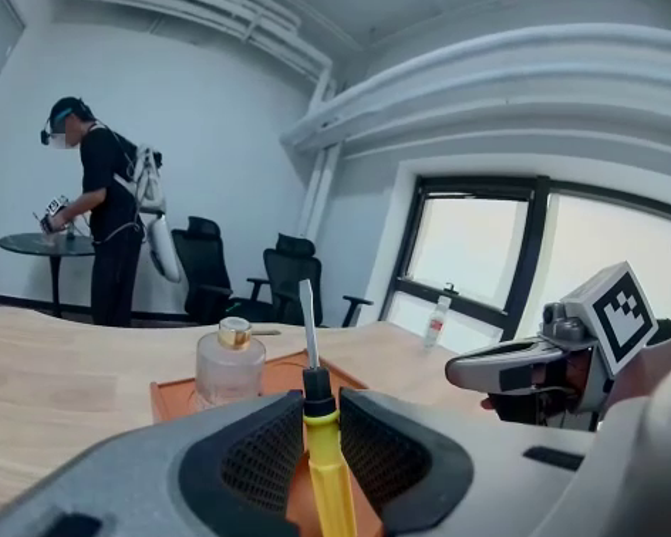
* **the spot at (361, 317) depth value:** 1597 millimeters.
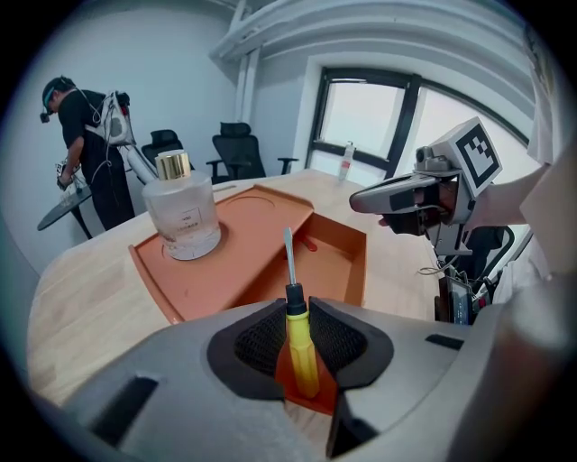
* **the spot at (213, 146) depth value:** 1528 millimeters.
